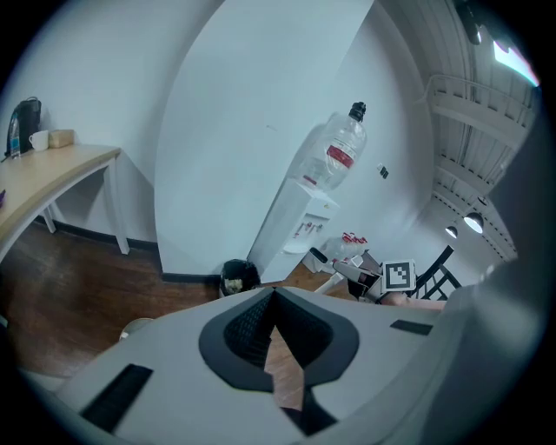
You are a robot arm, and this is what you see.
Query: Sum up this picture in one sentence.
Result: A fisheye wrist-camera view of a white-walled room with a wood floor, a light wood table on the left, a water cooler with a big clear bottle, and a dark gripper in the foreground.
Query: Find out if pixel (286, 125) is farther than 66 centimetres from the camera
(Y/N)
Result: N
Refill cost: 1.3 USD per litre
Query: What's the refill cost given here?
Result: 1.3 USD per litre
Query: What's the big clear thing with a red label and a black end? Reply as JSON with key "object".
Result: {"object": "water bottle"}
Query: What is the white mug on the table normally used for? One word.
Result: Drinking
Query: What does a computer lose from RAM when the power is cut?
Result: All the data stored in it
Query: i need the depth for the point near (236, 277)
I need it in cm. Number only.
Result: 88.5
